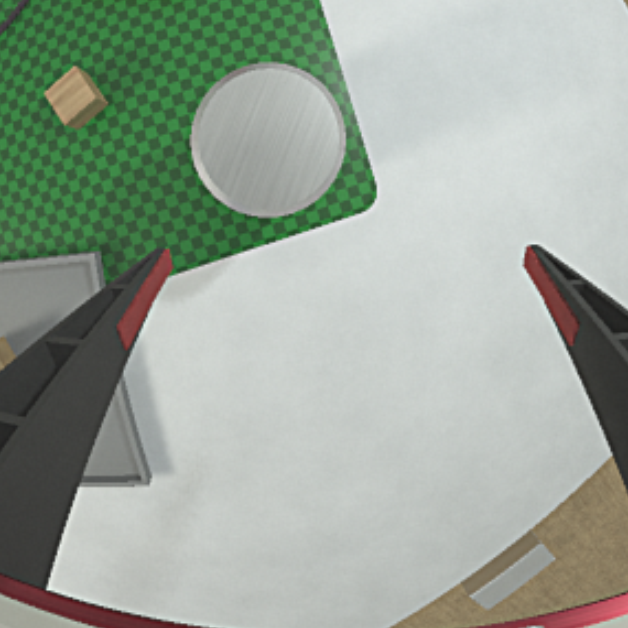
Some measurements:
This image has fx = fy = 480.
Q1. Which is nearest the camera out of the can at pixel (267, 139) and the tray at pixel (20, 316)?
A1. the can

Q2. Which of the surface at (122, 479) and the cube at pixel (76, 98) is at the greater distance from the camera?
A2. the surface at (122, 479)

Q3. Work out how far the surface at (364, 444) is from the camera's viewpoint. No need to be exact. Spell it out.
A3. three hundred eighty-three millimetres

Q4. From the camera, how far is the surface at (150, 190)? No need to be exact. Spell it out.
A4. three hundred eight millimetres

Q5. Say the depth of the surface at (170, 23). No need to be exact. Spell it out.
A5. two hundred seventy-seven millimetres

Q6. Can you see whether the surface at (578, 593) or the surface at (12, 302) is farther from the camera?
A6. the surface at (578, 593)

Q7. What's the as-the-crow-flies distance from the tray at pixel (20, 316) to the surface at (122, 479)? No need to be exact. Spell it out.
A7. one hundred forty-nine millimetres

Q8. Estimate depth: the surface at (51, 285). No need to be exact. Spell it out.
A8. three hundred fourteen millimetres

